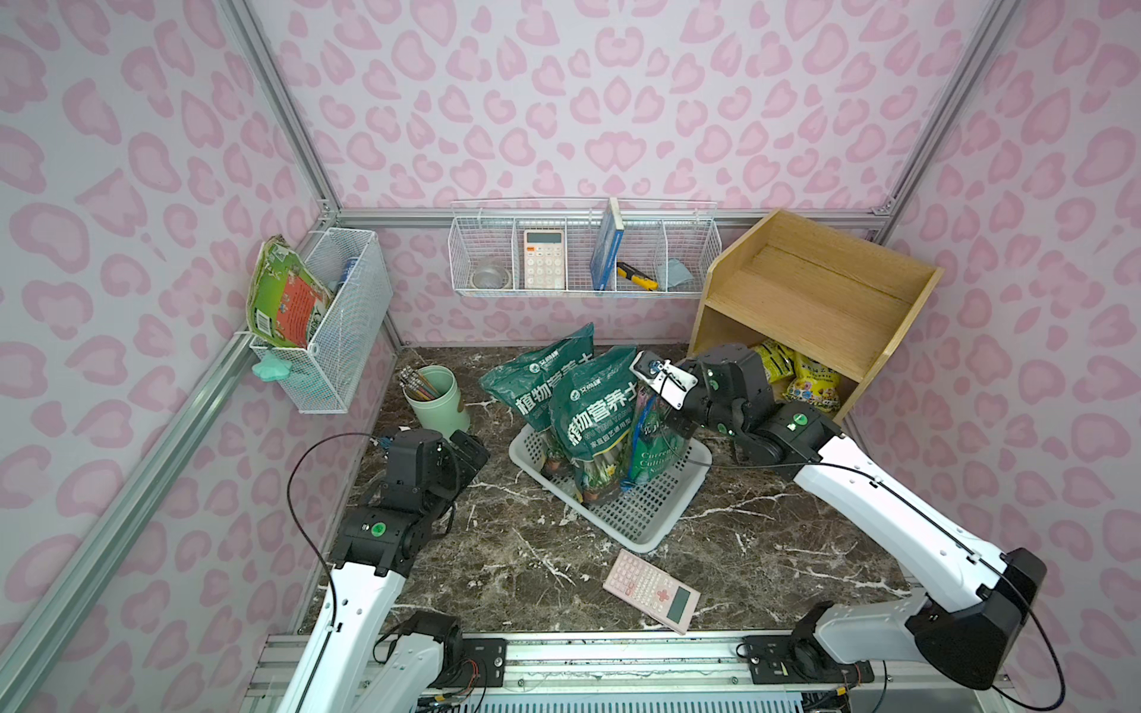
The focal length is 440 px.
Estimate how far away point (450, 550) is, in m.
0.878
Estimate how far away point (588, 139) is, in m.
0.875
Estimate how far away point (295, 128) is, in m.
0.812
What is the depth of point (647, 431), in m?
0.749
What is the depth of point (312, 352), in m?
0.702
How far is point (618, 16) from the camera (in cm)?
72.8
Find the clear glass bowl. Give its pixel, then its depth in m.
(482, 278), 0.984 m
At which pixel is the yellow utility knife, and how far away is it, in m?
(637, 277), 0.986 m
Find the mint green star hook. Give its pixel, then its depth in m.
(270, 368), 0.636 m
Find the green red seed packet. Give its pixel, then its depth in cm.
(286, 302), 74.7 cm
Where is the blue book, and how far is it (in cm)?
(607, 245), 88.1 cm
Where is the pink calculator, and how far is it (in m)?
(656, 592), 0.809 m
